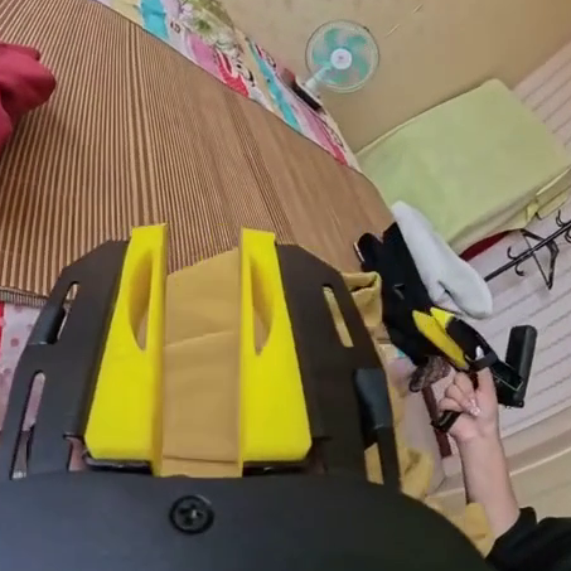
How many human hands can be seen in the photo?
One human hand can be seen.
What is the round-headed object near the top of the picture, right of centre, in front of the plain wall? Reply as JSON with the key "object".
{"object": "electric fan"}
How far is the woven mat seen at column 126, row 124 away from the fan seen at column 339, row 56 in cm?
Looks like 142.7 cm.
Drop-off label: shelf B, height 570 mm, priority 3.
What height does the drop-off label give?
The label gives a height of 570 mm.
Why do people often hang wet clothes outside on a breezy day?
Moving air helps the water evaporate, so the clothes dry faster.
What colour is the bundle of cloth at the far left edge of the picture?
Dark red
